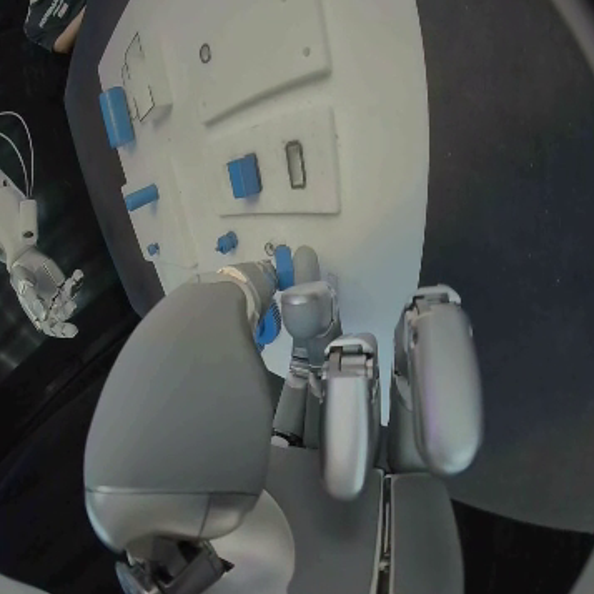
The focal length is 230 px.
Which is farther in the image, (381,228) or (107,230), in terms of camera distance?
(107,230)

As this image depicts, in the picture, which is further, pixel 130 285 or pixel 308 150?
pixel 130 285

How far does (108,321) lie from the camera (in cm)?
97.2

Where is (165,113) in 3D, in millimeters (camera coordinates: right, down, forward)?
(-126, -152, 176)

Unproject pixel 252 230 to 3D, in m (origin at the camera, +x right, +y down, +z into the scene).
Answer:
(-0.038, -0.046, 0.188)

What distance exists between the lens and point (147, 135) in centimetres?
20.3

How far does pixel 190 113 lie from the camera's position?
0.16m

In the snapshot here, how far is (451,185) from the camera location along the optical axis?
0.335 feet

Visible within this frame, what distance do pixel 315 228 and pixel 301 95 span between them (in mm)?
71

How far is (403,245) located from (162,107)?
0.22 meters

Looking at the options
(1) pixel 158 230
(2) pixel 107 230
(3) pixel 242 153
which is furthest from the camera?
(2) pixel 107 230

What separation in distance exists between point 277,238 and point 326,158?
7.0 cm

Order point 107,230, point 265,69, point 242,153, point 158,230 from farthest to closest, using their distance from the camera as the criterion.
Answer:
point 107,230, point 158,230, point 242,153, point 265,69

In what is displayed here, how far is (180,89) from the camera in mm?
154

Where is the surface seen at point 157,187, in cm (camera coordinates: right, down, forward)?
(-15.6, -10.4, 21.5)

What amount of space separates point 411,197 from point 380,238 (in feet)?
0.09

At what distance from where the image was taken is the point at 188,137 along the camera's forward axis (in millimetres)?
175

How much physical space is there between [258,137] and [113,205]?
41.0 cm

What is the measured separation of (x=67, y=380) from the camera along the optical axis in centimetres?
75.3

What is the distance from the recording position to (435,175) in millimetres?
104

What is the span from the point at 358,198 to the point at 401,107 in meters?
0.05

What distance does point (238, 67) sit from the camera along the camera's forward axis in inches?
4.67

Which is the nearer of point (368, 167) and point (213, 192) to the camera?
point (368, 167)
